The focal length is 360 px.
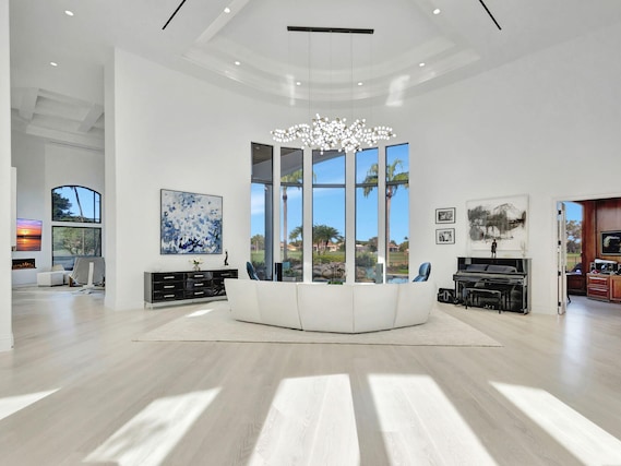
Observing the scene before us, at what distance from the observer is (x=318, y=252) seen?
33.2 ft

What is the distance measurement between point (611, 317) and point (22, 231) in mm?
15201

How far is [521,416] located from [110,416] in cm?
298

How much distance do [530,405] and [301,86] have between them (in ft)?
27.3

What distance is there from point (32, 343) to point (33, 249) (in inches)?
344

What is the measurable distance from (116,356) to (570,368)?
15.9 ft

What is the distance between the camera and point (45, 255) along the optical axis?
1189 centimetres

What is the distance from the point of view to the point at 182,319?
236 inches

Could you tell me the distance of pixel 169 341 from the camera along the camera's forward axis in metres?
4.69

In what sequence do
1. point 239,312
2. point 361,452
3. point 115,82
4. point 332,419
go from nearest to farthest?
point 361,452
point 332,419
point 239,312
point 115,82

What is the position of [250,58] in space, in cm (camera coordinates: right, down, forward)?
(-133, -392, 813)

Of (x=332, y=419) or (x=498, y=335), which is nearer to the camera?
(x=332, y=419)

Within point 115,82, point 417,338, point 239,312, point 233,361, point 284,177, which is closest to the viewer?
point 233,361

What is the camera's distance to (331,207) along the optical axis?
10.1 meters

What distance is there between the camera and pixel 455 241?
8050 millimetres

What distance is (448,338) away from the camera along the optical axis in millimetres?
4679

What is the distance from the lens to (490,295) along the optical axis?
7.11m

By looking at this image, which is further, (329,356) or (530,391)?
(329,356)

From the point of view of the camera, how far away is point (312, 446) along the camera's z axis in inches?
87.8

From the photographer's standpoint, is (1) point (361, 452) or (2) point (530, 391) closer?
(1) point (361, 452)

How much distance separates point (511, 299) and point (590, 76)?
4226mm

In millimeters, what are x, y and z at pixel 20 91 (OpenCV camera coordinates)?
(-6796, -3329, 8698)

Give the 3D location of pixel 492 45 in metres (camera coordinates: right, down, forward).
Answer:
(3.48, -3.57, 6.73)
